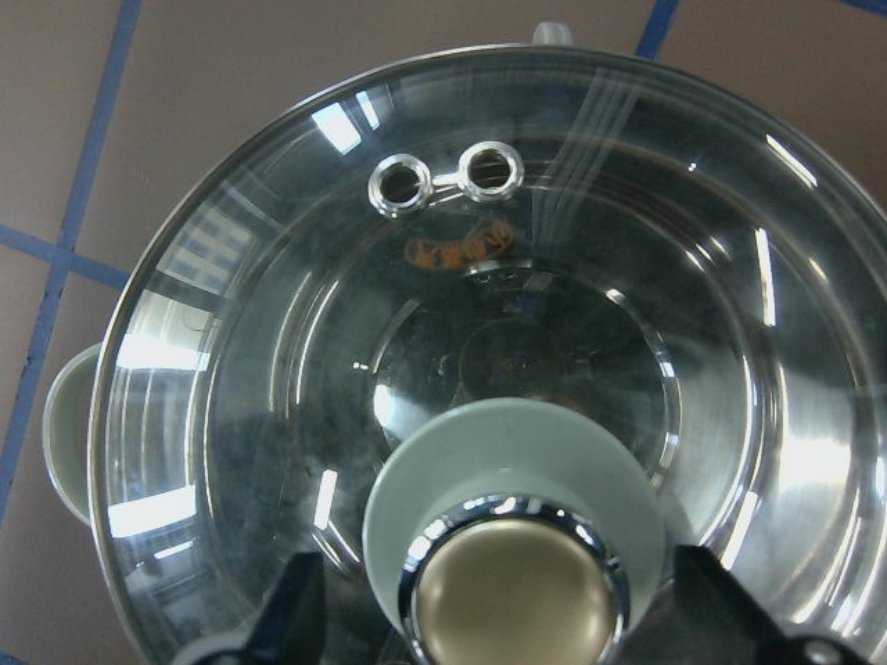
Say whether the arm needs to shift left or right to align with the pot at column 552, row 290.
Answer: Looks like right.
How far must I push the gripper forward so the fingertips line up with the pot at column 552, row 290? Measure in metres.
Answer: Close to 0.108 m.
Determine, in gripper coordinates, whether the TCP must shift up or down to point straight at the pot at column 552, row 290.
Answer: Move up.
